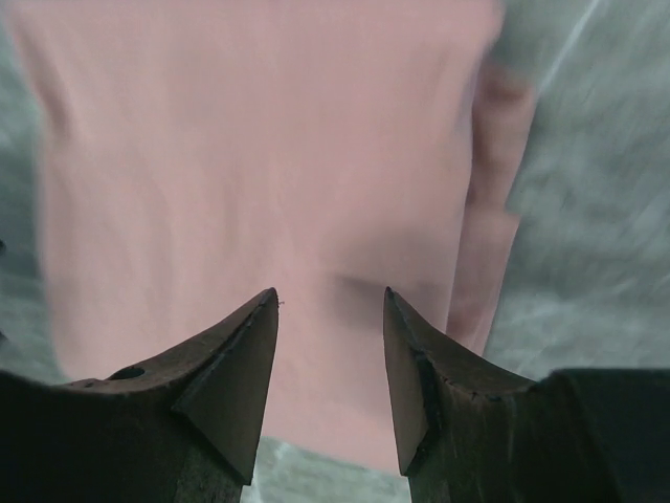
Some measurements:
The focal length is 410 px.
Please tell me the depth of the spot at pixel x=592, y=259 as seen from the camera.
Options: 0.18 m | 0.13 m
0.18 m
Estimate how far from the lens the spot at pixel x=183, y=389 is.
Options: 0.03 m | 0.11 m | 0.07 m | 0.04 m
0.07 m
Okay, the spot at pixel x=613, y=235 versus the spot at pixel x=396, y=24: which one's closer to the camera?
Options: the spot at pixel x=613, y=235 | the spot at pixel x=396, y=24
the spot at pixel x=396, y=24
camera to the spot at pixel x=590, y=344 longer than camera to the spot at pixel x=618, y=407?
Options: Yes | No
Yes
